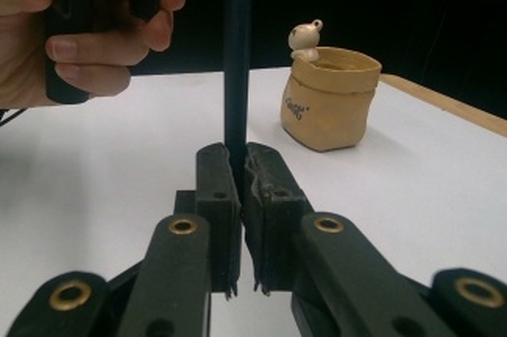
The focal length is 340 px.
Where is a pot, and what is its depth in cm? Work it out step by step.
Pixel: (329, 99)
Edge pixels: (286, 87), (367, 109)
Size in pixels = √((367 - 286)² + (109 - 87)²) = 84 px
Actual size ≈ 7.3 cm
Depth = focal length · actual size / size in pixels = 340 · 7.3 / 84 = 29.5 cm
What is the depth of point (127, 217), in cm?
22.6
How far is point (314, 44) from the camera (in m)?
0.303
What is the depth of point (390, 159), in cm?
30.2
